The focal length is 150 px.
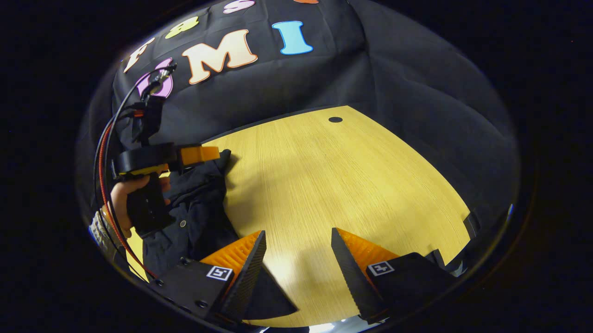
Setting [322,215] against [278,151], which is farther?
[278,151]

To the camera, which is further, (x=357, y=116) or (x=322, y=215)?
(x=357, y=116)

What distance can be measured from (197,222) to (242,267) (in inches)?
10.33

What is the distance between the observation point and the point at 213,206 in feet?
0.974

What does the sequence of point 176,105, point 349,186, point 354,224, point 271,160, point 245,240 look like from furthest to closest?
point 176,105 → point 271,160 → point 349,186 → point 354,224 → point 245,240

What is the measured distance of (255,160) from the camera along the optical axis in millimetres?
410

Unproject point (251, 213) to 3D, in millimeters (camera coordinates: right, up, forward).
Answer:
(-81, -72, 286)

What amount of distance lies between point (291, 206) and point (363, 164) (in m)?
0.197

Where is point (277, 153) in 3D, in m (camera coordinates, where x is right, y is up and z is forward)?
(-0.042, 0.086, 0.414)

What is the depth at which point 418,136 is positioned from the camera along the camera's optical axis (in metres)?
0.543

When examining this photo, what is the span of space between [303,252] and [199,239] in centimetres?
20.4

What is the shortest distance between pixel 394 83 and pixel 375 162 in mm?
631

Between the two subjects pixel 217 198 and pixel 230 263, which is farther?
pixel 217 198

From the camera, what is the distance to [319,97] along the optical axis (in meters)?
0.684

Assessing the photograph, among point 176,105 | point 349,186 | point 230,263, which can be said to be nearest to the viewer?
point 230,263

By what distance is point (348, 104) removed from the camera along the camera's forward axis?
73.6cm

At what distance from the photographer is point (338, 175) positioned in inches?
12.39

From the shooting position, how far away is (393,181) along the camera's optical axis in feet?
0.889

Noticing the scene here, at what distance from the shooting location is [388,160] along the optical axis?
314mm

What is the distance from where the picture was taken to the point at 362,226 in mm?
223

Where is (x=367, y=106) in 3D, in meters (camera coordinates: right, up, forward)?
(0.459, 0.523, 0.755)

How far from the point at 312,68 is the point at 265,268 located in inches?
34.44

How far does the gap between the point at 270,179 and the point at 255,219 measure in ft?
0.370
